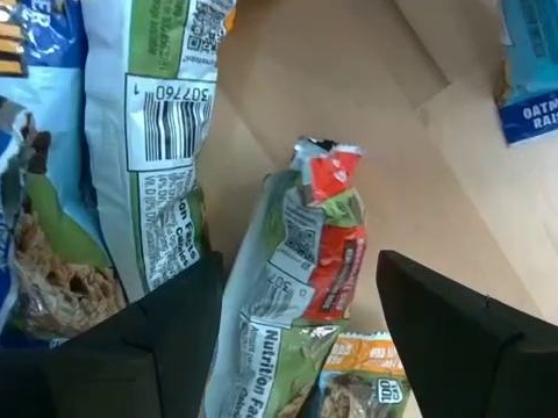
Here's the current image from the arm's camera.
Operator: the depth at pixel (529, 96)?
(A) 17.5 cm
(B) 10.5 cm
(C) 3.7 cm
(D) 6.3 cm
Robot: B
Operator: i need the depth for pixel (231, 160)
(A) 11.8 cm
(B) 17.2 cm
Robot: A
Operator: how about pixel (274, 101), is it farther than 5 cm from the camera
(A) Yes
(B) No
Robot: A
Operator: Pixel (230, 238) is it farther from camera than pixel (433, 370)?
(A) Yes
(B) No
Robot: A
